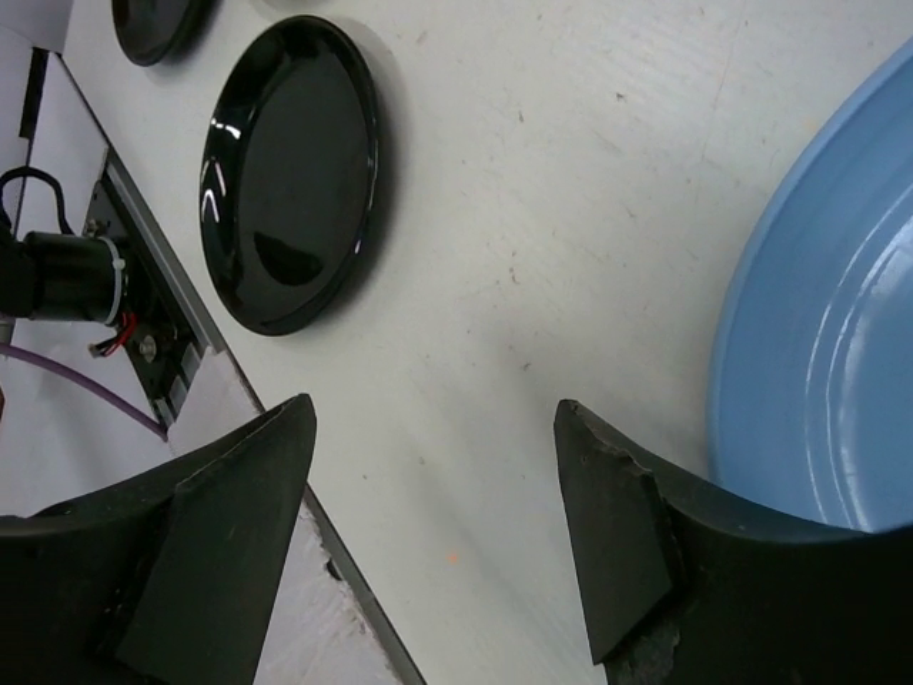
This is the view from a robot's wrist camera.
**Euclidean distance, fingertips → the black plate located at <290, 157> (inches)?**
7.5 inches

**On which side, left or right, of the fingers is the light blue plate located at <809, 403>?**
right

